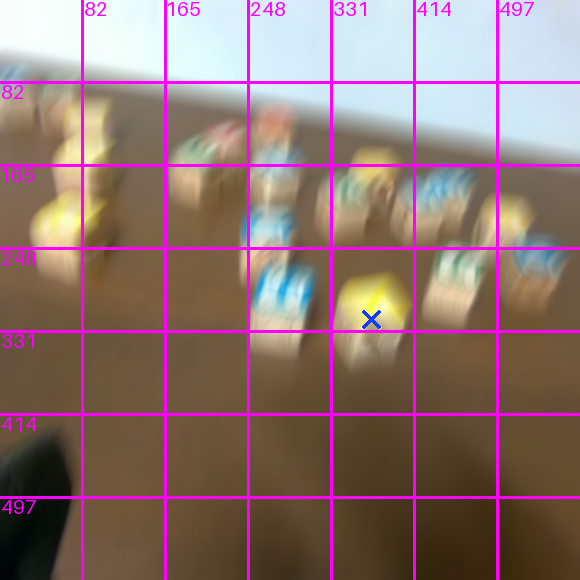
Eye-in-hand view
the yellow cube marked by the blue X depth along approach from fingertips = 176 mm
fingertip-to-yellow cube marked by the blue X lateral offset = right: 22 mm
